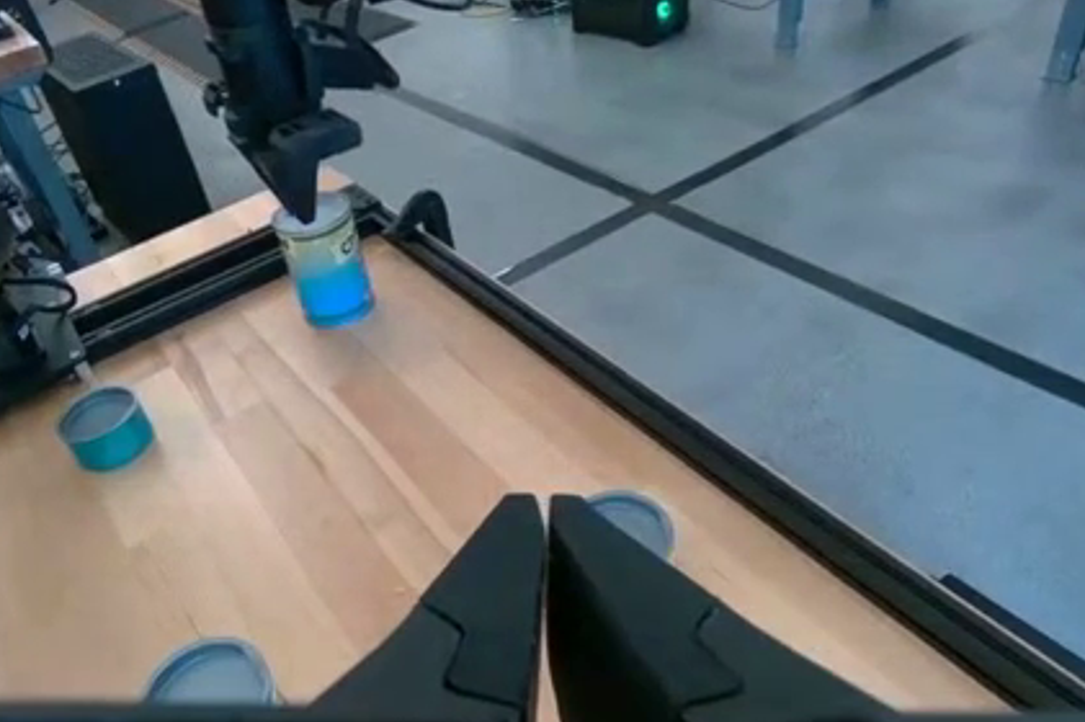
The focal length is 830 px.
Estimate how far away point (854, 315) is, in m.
2.00
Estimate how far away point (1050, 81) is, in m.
2.75
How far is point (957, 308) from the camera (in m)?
1.96
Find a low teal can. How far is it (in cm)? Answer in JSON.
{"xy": [104, 429], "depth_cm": 64.1}
